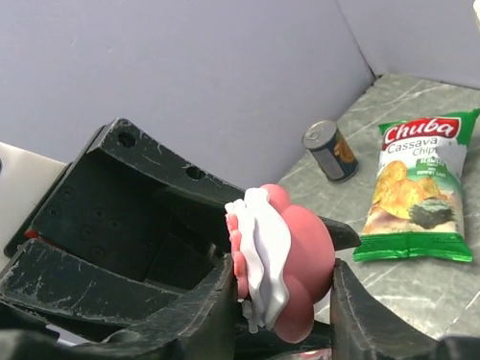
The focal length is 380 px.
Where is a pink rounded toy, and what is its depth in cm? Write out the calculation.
Position in the image: (304, 252)
Opposite edges: (272, 184), (297, 342)
Apparent size = sqrt((297 - 272)^2 + (342 - 184)^2) = 160 px
Real size: about 5.8 cm
Depth = focal length * real size / apparent size = 380 * 5.8 / 160 = 13.8 cm
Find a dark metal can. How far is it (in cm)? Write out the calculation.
Position in the image: (324, 139)
Opposite edges: (314, 124), (346, 179)
Apparent size = sqrt((346 - 314)^2 + (179 - 124)^2) = 64 px
Real size: about 12.4 cm
Depth = focal length * real size / apparent size = 380 * 12.4 / 64 = 73.6 cm
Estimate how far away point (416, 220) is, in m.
0.550
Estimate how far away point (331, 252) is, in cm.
13.6
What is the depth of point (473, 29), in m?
0.634
